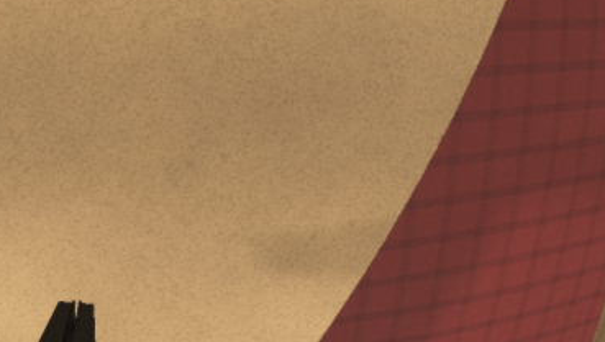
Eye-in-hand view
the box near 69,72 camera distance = 12.9 cm
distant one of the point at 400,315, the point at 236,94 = the point at 400,315
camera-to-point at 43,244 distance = 14.5 cm
